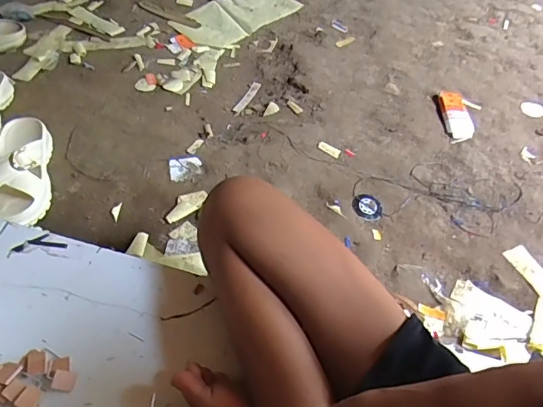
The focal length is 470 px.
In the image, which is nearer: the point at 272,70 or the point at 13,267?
the point at 13,267

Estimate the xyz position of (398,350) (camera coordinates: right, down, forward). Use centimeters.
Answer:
(12.3, 14.3, 46.2)

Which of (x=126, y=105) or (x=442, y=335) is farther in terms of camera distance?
(x=126, y=105)

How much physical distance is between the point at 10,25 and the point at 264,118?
65.3cm

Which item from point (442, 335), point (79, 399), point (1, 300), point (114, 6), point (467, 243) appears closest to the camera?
point (79, 399)

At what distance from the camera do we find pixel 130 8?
1.251 m

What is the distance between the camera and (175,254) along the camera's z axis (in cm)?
74.4

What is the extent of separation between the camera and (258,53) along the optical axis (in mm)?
1172

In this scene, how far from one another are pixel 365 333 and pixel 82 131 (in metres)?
0.702

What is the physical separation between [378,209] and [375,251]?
0.088 m

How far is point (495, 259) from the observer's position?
0.795 m

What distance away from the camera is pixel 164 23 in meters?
1.217

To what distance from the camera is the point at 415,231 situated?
82.0 cm

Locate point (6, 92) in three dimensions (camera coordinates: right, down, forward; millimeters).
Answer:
(-552, -232, 947)

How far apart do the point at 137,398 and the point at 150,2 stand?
1.095 m

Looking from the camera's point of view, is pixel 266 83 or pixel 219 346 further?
pixel 266 83

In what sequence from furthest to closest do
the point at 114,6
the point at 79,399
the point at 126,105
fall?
the point at 114,6 → the point at 126,105 → the point at 79,399

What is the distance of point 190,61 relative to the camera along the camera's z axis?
113.5 centimetres

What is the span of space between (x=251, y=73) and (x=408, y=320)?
0.792 meters

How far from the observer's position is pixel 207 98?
1.063 metres

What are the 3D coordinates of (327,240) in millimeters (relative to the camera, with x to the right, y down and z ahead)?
(60, 40, 512)

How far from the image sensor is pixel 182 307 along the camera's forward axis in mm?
579

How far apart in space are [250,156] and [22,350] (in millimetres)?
523
